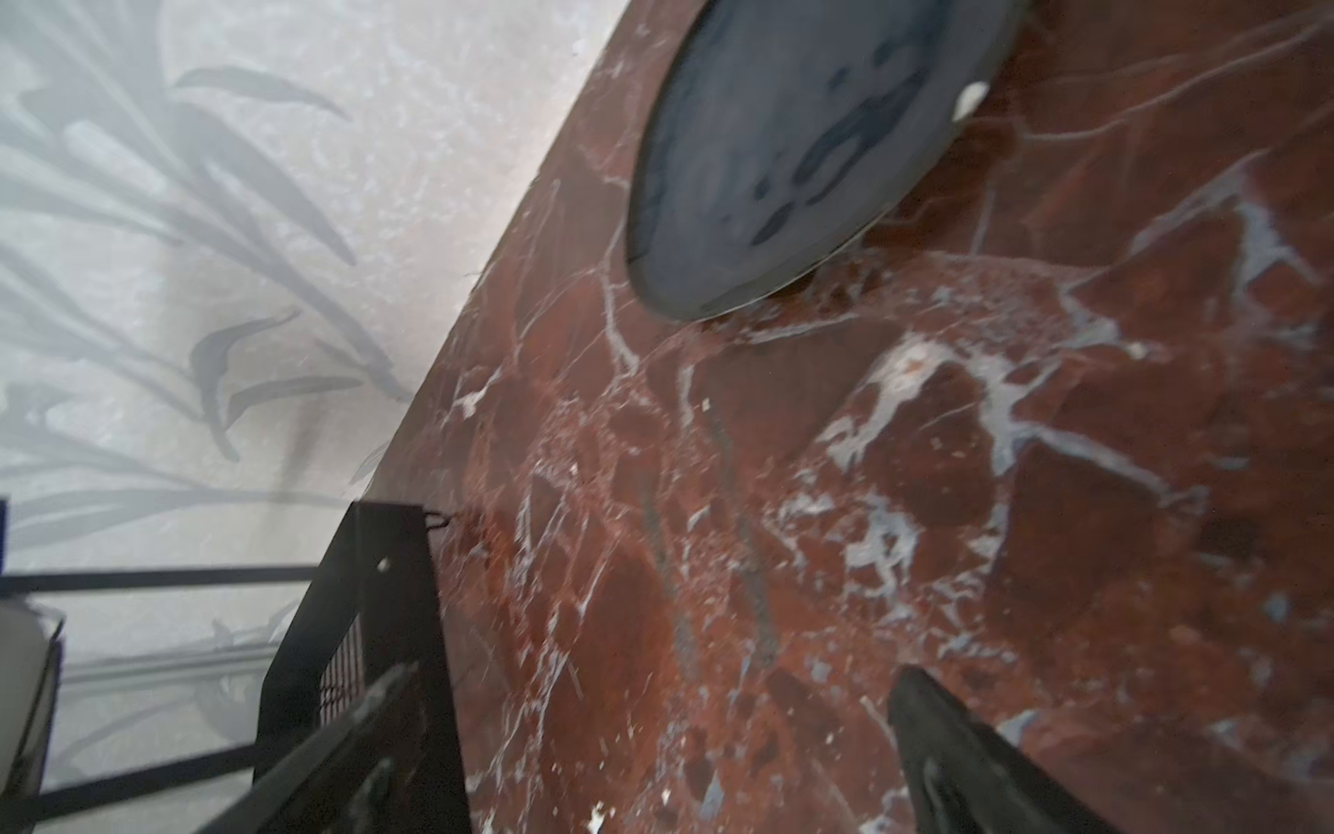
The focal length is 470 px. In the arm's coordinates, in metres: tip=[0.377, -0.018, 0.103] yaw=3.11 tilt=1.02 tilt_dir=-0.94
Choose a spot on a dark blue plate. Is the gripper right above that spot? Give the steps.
Dark blue plate: at (814, 144)
Going straight down, the gripper lands at: (853, 638)
Offset right in the image ≈ 0.008 m, ignoring height (the point only appears left of the landing spot because of the viewpoint)
Offset up in the image ≈ 0.179 m
Image right, in the arm's axes = (cos(yaw), sin(yaw)) = (cos(3.11), sin(3.11)) = (-1.000, 0.032)
Image up, in the arm's axes = (-sin(yaw), cos(yaw)) = (-0.032, -1.000)
Move = offset right × image right + offset up × image up = 0.008 × (-1.000, 0.032) + 0.179 × (-0.032, -1.000) = (-0.014, -0.179) m
Target = tip + move = (0.377, -0.018) + (-0.014, -0.179) = (0.363, -0.197) m
Distance to move = √((-0.014)² + (-0.179)²) = 0.180 m
Lined up (within 0.02 m)? 0.180 ≥ 0.02, so no
